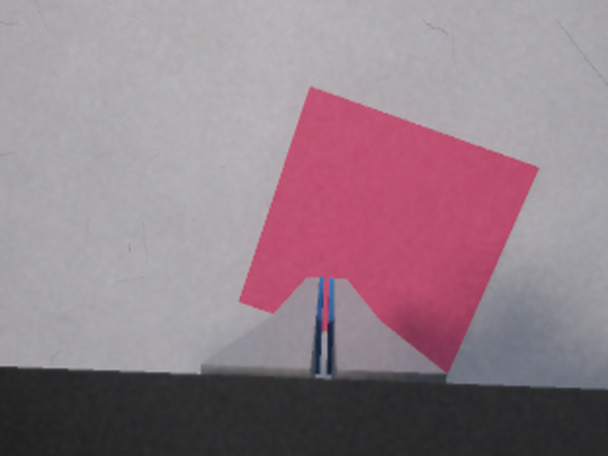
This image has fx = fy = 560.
**How far is the tile at 388,221 from where the picture was taken? No need to be exact. Reply in plain English.**
It's roughly 0.21 metres from the lens.

**Going by depth from the camera, is the surface at 160,10 the nearer one relative to the surface at 141,324?**
yes

**How far is the surface at 219,295 from me, looking through this camera? No need to be exact. Reply in plain English.**
I'd say 0.22 metres.

**Estimate depth: the surface at 248,158. No need to be exact. Reply in plain English.**
About 0.21 metres from the camera.

**distance from camera to the surface at 480,43? No need to be exact. Reply in plain English.**
The depth is 0.19 metres.

